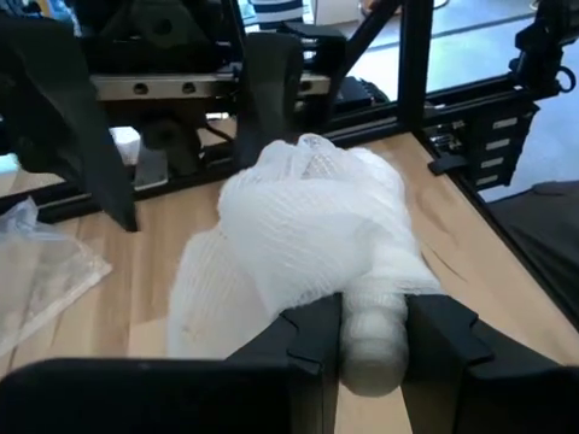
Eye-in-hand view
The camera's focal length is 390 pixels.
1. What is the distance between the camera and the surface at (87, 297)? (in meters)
0.500 meters
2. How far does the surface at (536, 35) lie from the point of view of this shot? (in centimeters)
59.1 centimeters
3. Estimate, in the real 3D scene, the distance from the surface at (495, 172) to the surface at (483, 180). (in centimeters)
2.6 centimeters
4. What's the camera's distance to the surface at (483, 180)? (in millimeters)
734 millimeters
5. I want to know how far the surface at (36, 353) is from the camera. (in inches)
17.9 inches
